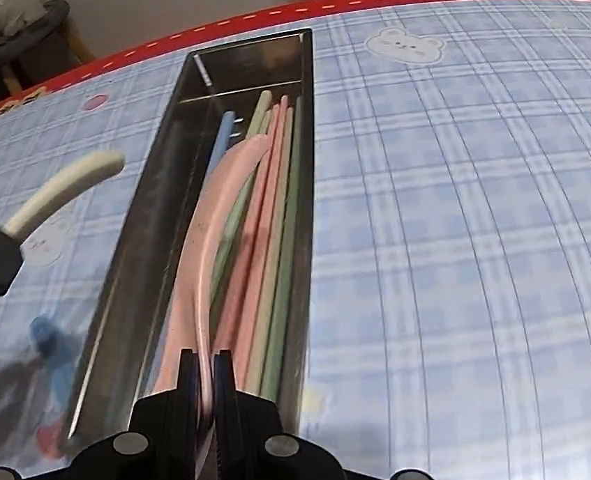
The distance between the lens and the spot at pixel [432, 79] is 29 cm.
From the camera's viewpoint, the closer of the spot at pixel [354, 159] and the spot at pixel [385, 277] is the spot at pixel [385, 277].
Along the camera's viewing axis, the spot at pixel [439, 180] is 24 cm out.
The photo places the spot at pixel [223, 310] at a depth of 21 cm.
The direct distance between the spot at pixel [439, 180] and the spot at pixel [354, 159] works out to 5 cm.
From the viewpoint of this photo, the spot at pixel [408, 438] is 16 cm away.
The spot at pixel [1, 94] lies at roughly 88 cm from the camera.
